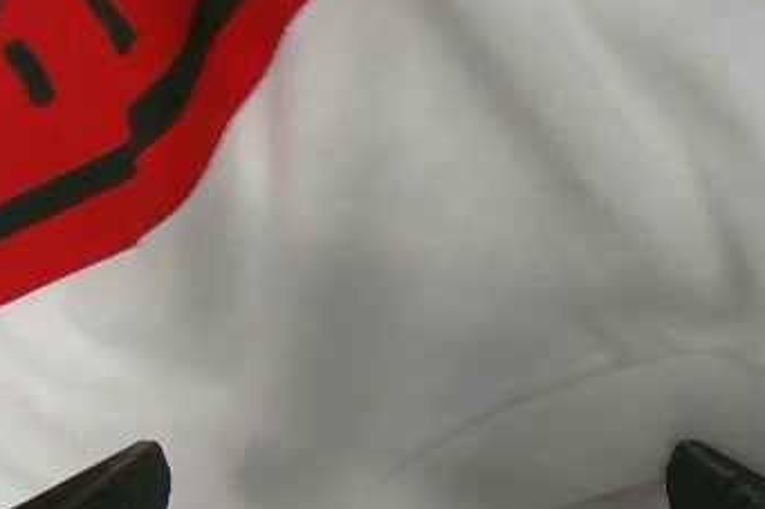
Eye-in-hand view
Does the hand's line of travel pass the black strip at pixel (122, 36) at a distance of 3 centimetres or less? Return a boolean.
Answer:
False
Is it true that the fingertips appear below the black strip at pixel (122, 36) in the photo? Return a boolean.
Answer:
True
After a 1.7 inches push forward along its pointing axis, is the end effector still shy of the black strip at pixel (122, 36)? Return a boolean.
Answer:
True
